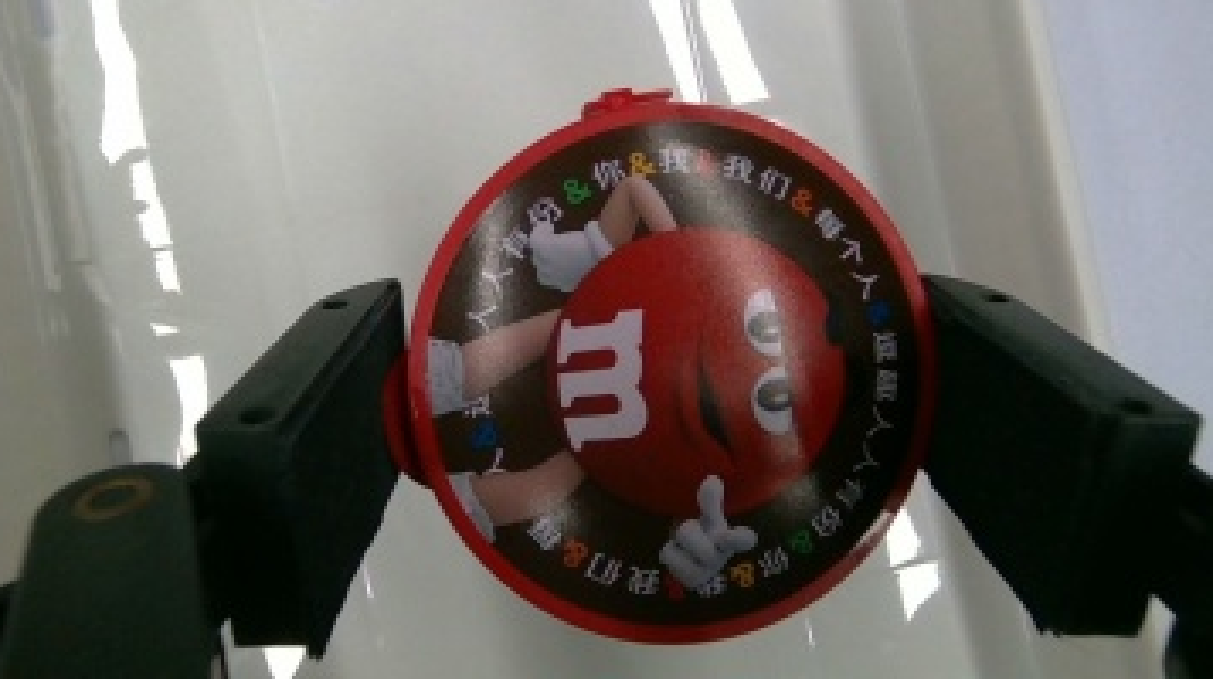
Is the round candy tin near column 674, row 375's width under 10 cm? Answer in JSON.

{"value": true}

